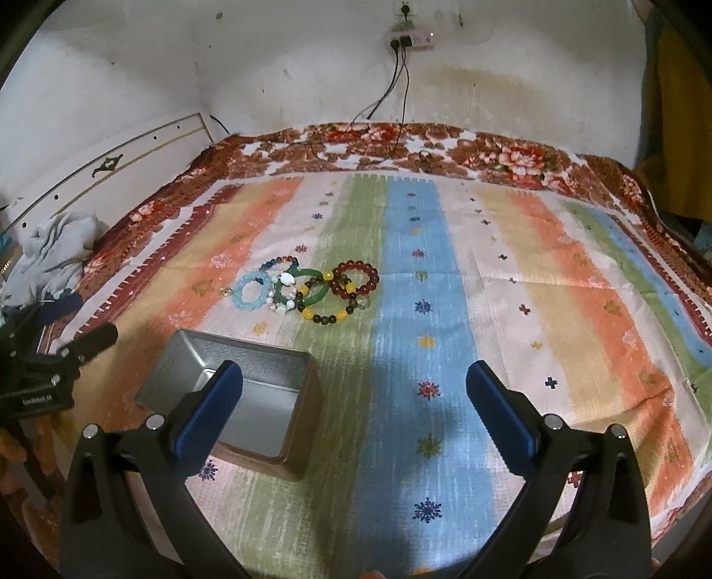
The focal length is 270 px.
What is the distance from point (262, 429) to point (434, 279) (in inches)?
11.34

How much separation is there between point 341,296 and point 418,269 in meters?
0.121

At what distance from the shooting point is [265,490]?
0.173m

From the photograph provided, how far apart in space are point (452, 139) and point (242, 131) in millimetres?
944

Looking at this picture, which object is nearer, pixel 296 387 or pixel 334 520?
pixel 334 520

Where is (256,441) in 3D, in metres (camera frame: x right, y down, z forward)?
(-0.091, 0.140, 0.210)

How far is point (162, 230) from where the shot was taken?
54.3 centimetres

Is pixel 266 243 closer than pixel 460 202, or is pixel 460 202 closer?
pixel 266 243

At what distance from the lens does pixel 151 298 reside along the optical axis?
0.359 metres

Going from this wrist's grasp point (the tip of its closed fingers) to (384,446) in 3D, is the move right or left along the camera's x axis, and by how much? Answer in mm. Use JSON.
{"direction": "right", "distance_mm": 23}

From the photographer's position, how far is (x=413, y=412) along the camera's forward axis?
230 mm

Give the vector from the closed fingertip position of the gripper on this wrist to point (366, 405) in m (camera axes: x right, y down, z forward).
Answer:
(0.008, 0.073, 0.110)

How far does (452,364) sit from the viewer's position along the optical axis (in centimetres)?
26.7

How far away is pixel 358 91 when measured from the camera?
88.7 centimetres

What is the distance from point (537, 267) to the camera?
38.3cm

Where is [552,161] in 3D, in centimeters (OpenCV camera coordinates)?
(70.2, -45.1, 71.3)

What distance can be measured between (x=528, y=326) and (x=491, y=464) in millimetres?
188

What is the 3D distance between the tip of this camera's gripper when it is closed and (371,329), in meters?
0.184

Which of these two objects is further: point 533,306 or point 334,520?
point 533,306

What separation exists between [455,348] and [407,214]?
1.054 ft

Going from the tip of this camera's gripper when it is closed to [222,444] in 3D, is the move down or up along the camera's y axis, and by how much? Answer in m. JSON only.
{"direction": "down", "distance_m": 0.069}

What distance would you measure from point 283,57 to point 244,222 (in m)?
0.880

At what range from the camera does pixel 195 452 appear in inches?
2.42

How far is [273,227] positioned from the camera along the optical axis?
1.650 feet

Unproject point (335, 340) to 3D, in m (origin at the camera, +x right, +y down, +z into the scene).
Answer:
(-0.023, 0.058, 0.302)

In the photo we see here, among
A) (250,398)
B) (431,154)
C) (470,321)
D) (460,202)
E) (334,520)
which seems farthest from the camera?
(431,154)

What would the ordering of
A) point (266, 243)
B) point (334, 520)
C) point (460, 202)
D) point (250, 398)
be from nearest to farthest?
point (334, 520), point (250, 398), point (266, 243), point (460, 202)
